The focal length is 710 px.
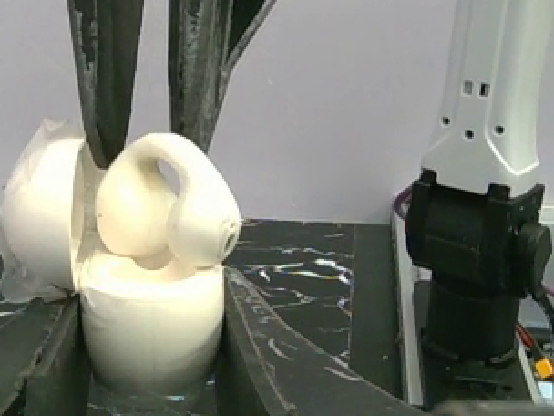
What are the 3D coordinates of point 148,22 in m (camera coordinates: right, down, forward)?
(-0.148, -0.213, 0.803)

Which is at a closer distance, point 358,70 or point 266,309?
point 266,309

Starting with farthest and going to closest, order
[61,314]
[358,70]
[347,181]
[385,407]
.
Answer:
1. [347,181]
2. [358,70]
3. [61,314]
4. [385,407]

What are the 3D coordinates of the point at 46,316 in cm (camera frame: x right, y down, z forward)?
(-3.6, 1.7, 10.8)

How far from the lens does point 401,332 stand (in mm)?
599

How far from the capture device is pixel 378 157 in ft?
2.785

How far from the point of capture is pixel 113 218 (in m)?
0.116

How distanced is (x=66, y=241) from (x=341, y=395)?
0.158ft

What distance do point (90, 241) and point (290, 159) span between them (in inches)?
29.47

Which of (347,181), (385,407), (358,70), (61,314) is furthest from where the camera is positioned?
(347,181)

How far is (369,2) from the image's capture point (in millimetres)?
780

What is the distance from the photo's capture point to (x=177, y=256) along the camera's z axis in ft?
0.382

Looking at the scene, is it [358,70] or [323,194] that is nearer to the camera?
[358,70]

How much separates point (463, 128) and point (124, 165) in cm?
39.3

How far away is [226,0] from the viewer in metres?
0.149

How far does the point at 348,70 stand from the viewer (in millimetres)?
812

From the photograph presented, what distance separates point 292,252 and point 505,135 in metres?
0.310

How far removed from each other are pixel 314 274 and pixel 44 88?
0.411 meters

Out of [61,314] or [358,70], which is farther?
[358,70]

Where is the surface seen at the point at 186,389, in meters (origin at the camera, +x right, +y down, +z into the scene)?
(-0.015, 0.029, 0.115)

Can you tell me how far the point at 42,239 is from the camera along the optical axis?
10.8 centimetres

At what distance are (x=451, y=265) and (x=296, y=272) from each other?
21.7 centimetres

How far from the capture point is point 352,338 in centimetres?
59.9
